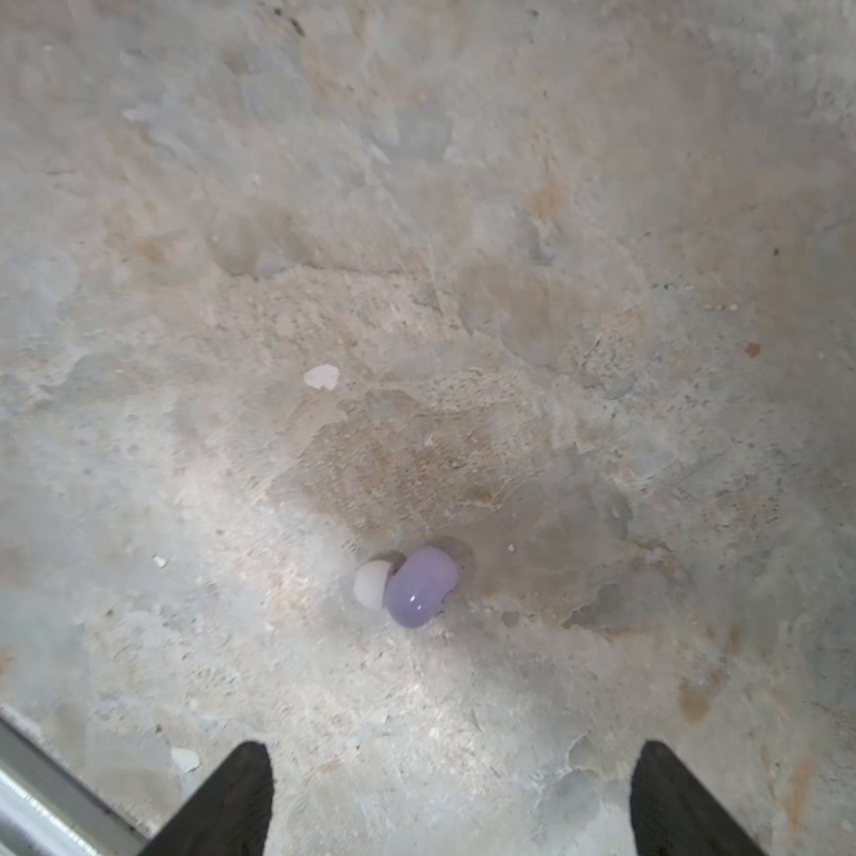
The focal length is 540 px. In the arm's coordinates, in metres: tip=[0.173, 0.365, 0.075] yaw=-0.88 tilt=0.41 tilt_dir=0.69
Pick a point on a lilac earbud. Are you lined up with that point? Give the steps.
Lilac earbud: pixel (423, 582)
Spot straight below the gripper: (435, 638)
Error right in the picture ≈ -0.003 m
Error up in the picture ≈ 0.017 m
Picture right, in the arm's axes = (cos(yaw), sin(yaw)) = (cos(-0.88), sin(-0.88)) = (0.637, -0.771)
Picture up, in the arm's axes = (-sin(yaw), cos(yaw)) = (0.771, 0.637)
Move = error right × picture right + error up × picture up = -0.003 × (0.637, -0.771) + 0.017 × (0.771, 0.637) = (0.011, 0.013) m
Goal = tip + move = (0.173, 0.365) + (0.011, 0.013) = (0.184, 0.378) m
Distance to move = √(0.011² + 0.013²) = 0.017 m
Lined up (within 0.02 m)? 0.017 < 0.02, so yes
